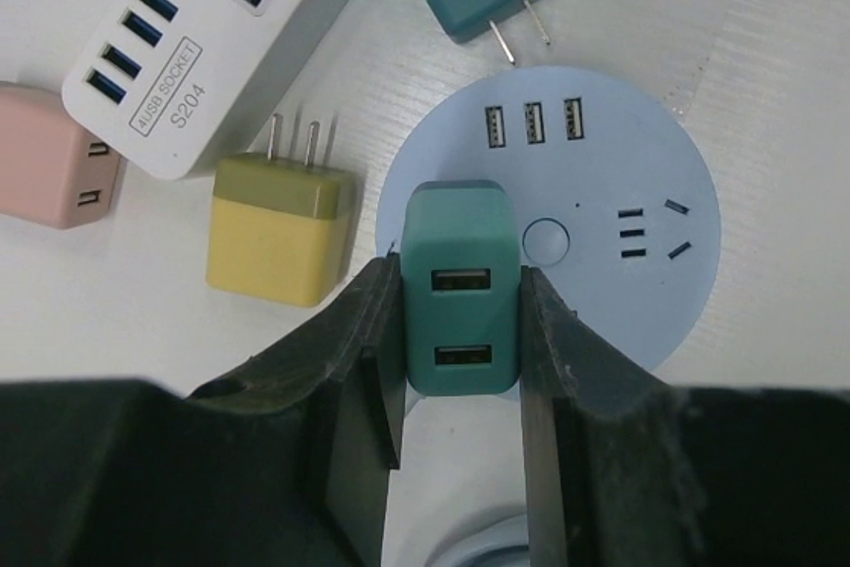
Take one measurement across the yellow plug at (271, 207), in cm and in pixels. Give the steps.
Physical size: about 4.4 cm
Opposite edges: (213, 196), (350, 222)
Size in pixels = sqrt((350 - 213)^2 + (222 - 196)^2) = 139 px
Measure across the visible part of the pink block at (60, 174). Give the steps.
Physical size: about 4.4 cm
Opposite edges: (60, 98), (60, 229)
Size in pixels = 229 - 98 = 131 px
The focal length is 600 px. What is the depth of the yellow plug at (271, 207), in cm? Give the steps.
Depth = focal length * physical size / size in pixels = 600 * 4.4 / 139 = 19.0 cm
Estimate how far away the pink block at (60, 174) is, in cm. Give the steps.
Depth = focal length * physical size / size in pixels = 600 * 4.4 / 131 = 20.2 cm
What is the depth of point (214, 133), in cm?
18.4
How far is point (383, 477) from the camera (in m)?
0.082
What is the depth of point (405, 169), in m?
0.183
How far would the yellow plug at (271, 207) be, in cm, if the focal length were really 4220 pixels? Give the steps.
Depth = focal length * physical size / size in pixels = 4220 * 4.4 / 139 = 133.6 cm
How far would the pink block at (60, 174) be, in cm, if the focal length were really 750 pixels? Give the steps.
Depth = focal length * physical size / size in pixels = 750 * 4.4 / 131 = 25.2 cm
